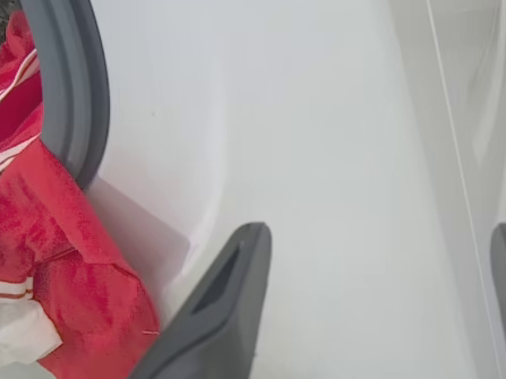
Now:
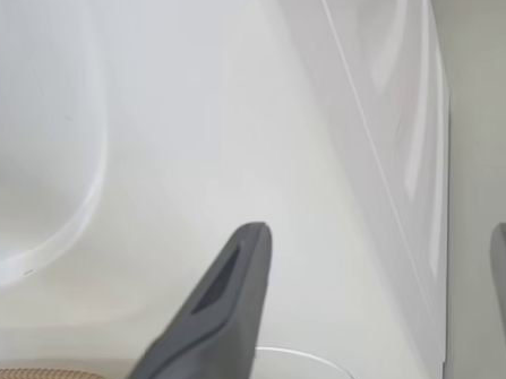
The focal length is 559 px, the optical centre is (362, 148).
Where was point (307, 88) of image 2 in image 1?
[427, 177]
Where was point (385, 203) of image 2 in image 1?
[477, 282]
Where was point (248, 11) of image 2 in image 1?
[382, 103]
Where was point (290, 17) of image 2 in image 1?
[419, 108]
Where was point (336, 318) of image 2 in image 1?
out of view
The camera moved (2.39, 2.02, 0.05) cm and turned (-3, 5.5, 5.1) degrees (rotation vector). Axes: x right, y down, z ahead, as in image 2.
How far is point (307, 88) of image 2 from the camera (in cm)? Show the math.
Match in image 1: (427, 177)
Lens distortion: small
With the camera's turn undone = (427, 177) rotated by (3, -5.5, -5.1) degrees = (374, 144)
Shift in x = 374 - 307 = 67 px
Pixels from centre = 374 - 362 = 12 px
Depth = (focal length * move right - pixels from centre * move ahead) / shift = (559 * 2.39 - 12 * 0.05) / 67 = (1336.01 - 0.6) / 67 = 1335.41 / 67 = 19.9 cm
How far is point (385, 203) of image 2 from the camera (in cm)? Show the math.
Match in image 1: (477, 282)
Lens distortion: small
With the camera's turn undone = (477, 282) rotated by (3, -5.5, -5.1) degrees = (431, 242)
Shift in x = 431 - 385 = 46 px
Pixels from centre = 431 - 362 = 69 px
Depth = (focal length * move right - pixels from centre * move ahead) / shift = (559 * 2.39 - 69 * 0.05) / 46 = (1336.01 - 3.45) / 46 = 1332.56 / 46 = 29.0 cm
